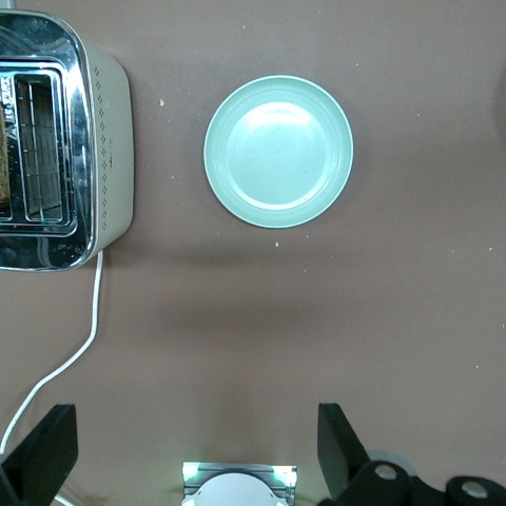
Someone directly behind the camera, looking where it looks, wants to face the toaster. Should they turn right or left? left
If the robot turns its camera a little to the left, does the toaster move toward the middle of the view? yes
